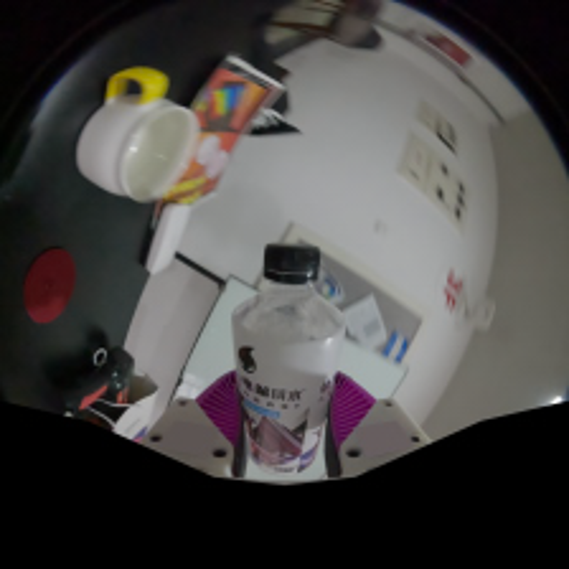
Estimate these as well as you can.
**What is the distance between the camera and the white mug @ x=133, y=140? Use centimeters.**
9.3

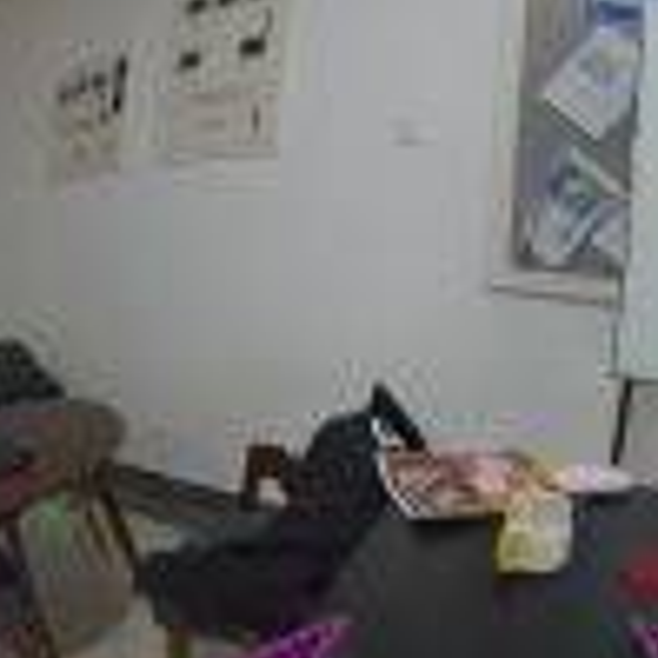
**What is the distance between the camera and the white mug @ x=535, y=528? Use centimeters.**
65.0

